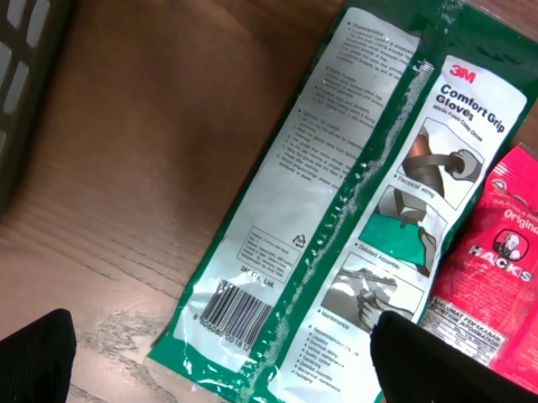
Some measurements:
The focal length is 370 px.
Prompt: To tap the green glove package on the edge nearest to the gripper, which edge should the gripper aim for, left or right as seen by the camera?
A: left B: right
Response: A: left

Prompt: Which of left or right would make the claim 'the green glove package isn't on the gripper's ___' the truth, judging by the camera view?
A: right B: left
Response: B: left

